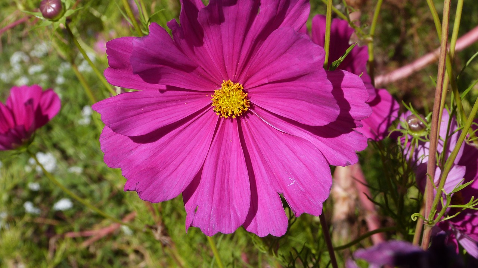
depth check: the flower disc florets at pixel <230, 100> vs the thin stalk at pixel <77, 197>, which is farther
the thin stalk
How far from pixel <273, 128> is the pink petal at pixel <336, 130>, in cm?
2.6 centimeters
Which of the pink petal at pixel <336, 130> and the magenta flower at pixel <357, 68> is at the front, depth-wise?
the pink petal
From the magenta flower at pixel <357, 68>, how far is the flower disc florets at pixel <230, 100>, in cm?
4.9 centimeters
